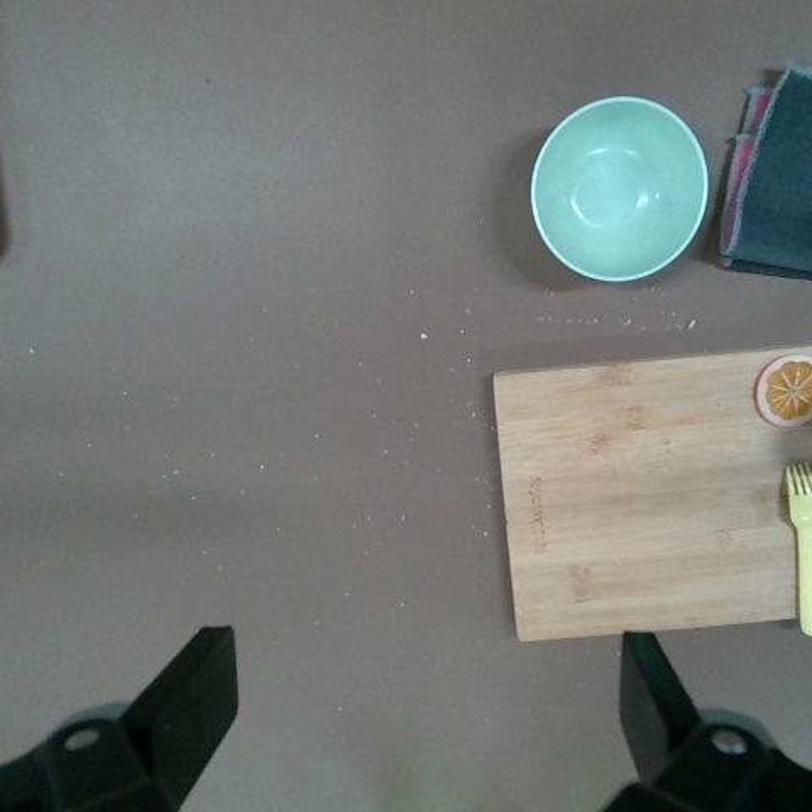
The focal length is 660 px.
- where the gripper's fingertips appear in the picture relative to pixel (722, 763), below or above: Above.
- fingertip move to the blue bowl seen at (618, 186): 12 cm right; 18 cm up; 34 cm forward.
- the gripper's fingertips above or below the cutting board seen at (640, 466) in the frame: Below.
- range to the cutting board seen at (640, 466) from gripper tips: 39 cm.
